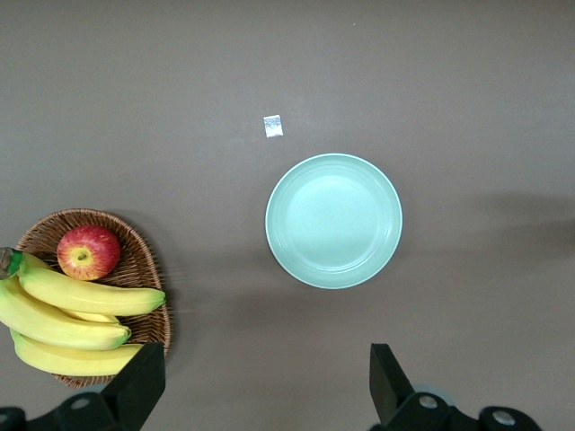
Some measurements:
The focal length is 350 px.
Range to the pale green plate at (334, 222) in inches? About 20.4 inches.
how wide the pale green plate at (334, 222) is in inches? About 7.7 inches.
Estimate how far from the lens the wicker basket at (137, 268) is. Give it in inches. About 20.1 inches.
